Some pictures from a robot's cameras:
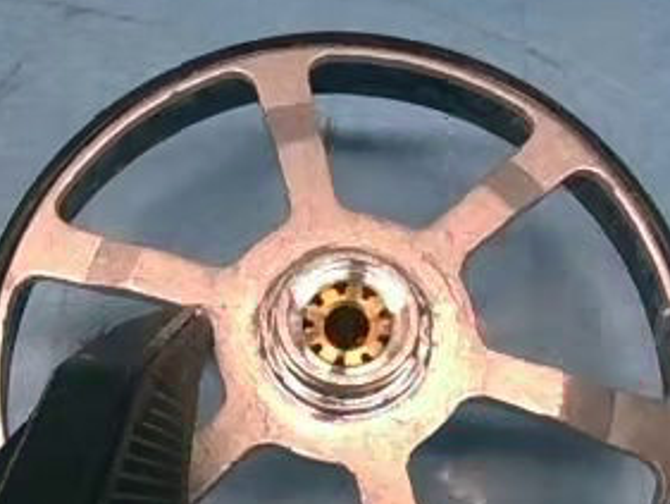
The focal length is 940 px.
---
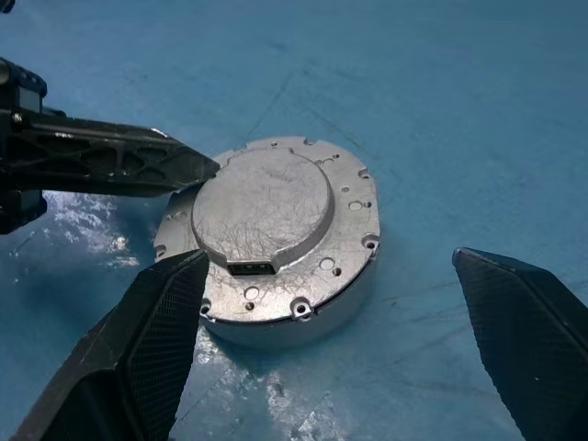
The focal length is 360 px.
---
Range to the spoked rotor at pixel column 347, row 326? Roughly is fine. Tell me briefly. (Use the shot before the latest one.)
11 cm, roughly.
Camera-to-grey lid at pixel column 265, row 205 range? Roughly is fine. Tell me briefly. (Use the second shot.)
The depth is 15 cm.
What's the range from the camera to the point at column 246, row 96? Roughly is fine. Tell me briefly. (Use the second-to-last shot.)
12 cm from the camera.
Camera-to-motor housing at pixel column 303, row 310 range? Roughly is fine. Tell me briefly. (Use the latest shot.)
It's about 13 cm away.
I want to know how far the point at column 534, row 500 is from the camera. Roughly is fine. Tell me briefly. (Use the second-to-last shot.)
About 13 cm from the camera.
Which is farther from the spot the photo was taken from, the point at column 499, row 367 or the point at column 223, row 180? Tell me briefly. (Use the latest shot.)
The point at column 223, row 180 is the farther one.
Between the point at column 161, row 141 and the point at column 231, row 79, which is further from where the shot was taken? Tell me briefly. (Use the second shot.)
Looks like the point at column 231, row 79.
